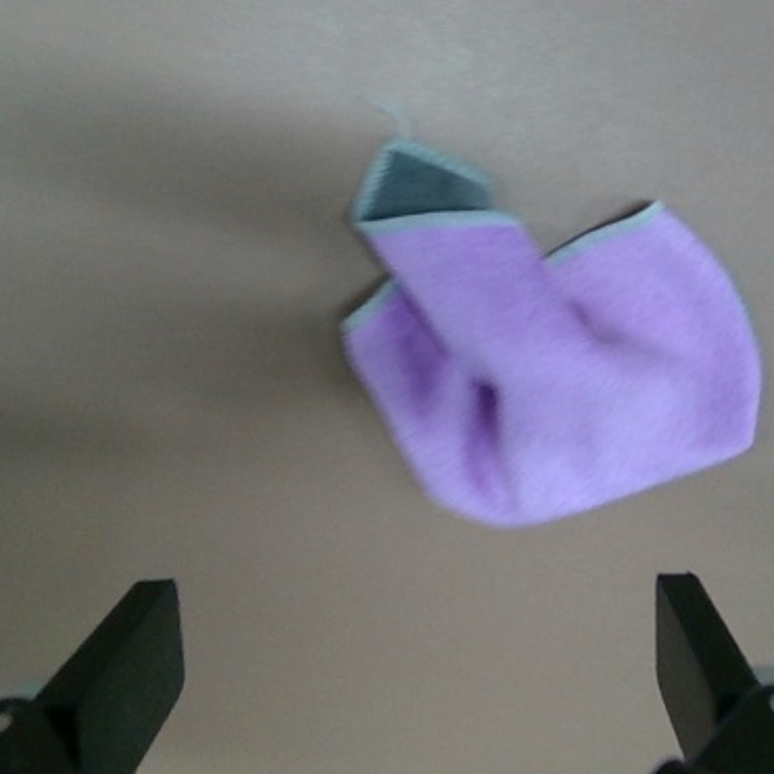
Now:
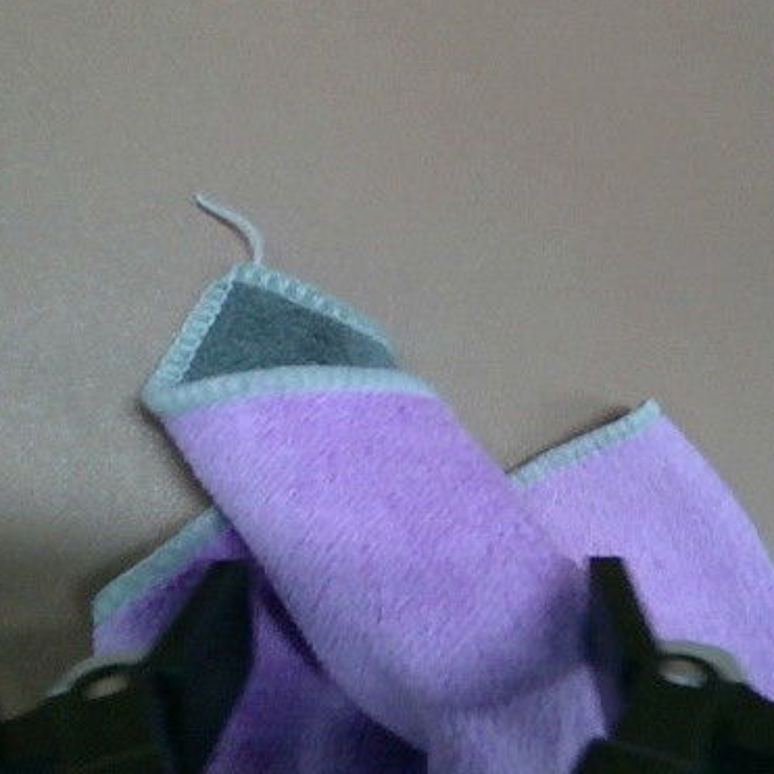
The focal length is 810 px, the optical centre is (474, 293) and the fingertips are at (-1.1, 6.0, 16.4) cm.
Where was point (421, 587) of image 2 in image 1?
[497, 329]
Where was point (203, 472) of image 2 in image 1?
[389, 263]
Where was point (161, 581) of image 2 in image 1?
[374, 311]
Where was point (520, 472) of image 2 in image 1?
[571, 245]
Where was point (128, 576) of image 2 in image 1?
[358, 313]
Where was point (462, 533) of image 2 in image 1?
[518, 304]
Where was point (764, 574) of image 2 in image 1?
[729, 303]
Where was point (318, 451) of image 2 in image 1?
[447, 259]
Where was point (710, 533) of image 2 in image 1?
[693, 280]
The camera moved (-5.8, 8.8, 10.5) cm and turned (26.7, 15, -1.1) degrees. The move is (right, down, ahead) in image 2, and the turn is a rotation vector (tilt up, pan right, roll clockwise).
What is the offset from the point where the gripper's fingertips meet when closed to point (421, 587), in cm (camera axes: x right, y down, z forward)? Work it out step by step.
Match in image 1: (497, 329)
Lens distortion: small
Corrected for the turn = (497, 329) rotated by (-26.7, -15, 1.1) degrees = (259, 755)
Disparity in y = 755 - 587 = 168 px
Pixels from centre = 755 - 293 = 462 px
Depth = (focal length * move down - pixels from centre * move ahead) / disparity = (810 * 8.8 - 462 * 10.5) / 168 = (7128 - 4851) / 168 = 2277 / 168 = 13.6 cm
Right of the camera = (x - centre x) * depth / focal length = (421 - 474) * 13.6 / 810 = -0.9 cm
Down from the camera = (y - centre y) * depth / focal length = (587 - 293) * 13.6 / 810 = 4.9 cm
Offset = (right, down, depth) - fingertips = (-0.9, 4.9, 13.6) - (-1.1, 6.0, 16.4) = (0.2, -1.1, -2.8) cm
If I closed now, would that point be between the fingertips? maybe
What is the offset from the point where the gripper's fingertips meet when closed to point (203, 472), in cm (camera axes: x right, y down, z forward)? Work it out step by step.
Match in image 1: (389, 263)
Lens distortion: small
Corrected for the turn = (389, 263) rotated by (-26.7, -15, 1.1) degrees = (135, 674)
Disparity in y = 674 - 472 = 202 px
Pixels from centre = 674 - 293 = 381 px
Depth = (focal length * move down - pixels from centre * move ahead) / disparity = (810 * 8.8 - 381 * 10.5) / 202 = (7128 - 4000.5) / 202 = 3127.5 / 202 = 15.5 cm
Right of the camera = (x - centre x) * depth / focal length = (203 - 474) * 15.5 / 810 = -5.2 cm
Down from the camera = (y - centre y) * depth / focal length = (472 - 293) * 15.5 / 810 = 3.4 cm
Offset = (right, down, depth) - fingertips = (-5.2, 3.4, 15.5) - (-1.1, 6.0, 16.4) = (-4.1, -2.6, -0.9) cm
If I closed now, would that point be between the fingertips? no
